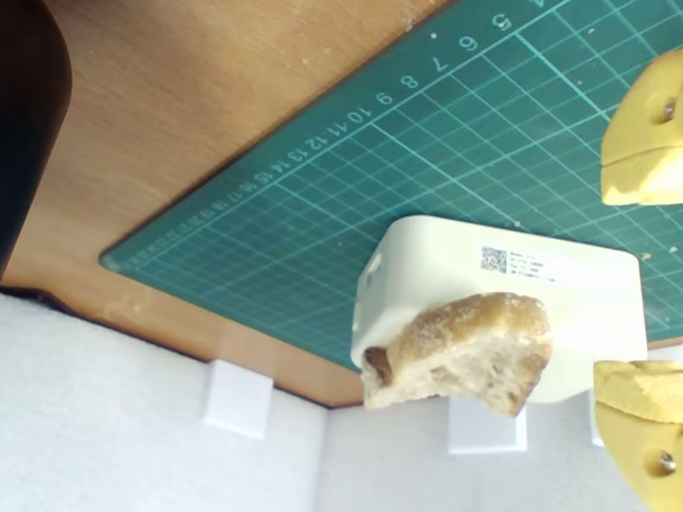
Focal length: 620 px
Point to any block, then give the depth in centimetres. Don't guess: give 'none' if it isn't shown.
column 503, row 264, 34.2 centimetres
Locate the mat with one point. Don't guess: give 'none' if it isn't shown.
column 420, row 137
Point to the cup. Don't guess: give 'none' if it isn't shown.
none
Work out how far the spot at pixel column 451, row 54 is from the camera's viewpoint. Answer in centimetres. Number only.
25.1
